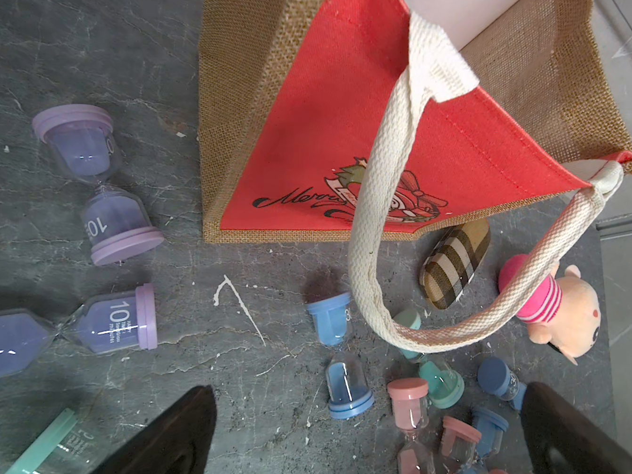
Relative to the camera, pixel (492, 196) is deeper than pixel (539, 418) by 11 cm.
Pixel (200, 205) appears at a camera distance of 30 cm.
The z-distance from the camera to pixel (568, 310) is 41 cm.
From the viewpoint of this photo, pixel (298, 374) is 31 cm away.
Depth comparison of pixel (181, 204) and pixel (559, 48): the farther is pixel (181, 204).
